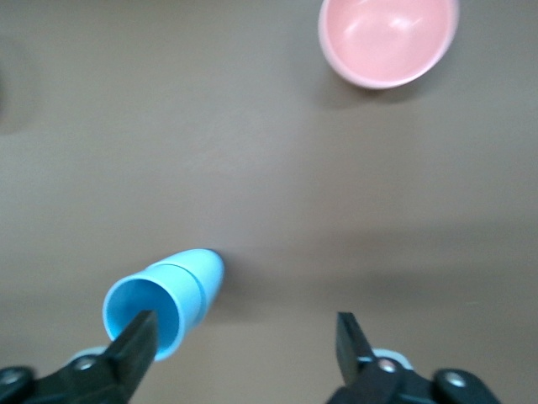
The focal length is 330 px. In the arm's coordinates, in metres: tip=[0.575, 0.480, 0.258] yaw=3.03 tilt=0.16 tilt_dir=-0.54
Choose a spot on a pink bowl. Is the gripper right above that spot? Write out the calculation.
Pink bowl: pixel (380, 44)
Going straight down, the gripper lands at: (290, 238)
Offset right in the image ≈ 0.112 m
Offset up in the image ≈ 0.235 m
Image right, in the arm's axes = (cos(yaw), sin(yaw)) = (cos(3.03), sin(3.03)) = (-0.994, 0.111)
Image up, in the arm's axes = (-sin(yaw), cos(yaw)) = (-0.111, -0.994)
Move = offset right × image right + offset up × image up = 0.112 × (-0.994, 0.111) + 0.235 × (-0.111, -0.994) = (-0.137, -0.221) m
New position = tip + move = (0.575, 0.480) + (-0.137, -0.221) = (0.438, 0.259) m
Distance to move = √((-0.137)² + (-0.221)²) = 0.260 m
Lined up (within 0.02 m)? 0.260 ≥ 0.02, so no
